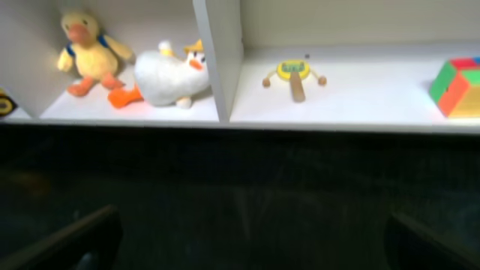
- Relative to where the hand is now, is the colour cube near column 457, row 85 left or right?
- Right
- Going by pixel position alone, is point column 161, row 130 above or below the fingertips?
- Above
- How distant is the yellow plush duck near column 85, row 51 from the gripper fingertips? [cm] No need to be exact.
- 42 cm
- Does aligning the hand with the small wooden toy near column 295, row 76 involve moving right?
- Yes
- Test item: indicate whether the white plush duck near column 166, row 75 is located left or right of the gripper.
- Left
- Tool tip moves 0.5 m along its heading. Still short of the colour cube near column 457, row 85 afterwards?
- No
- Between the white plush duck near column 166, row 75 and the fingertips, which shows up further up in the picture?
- The white plush duck near column 166, row 75
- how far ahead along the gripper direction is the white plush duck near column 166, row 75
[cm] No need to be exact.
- 25 cm
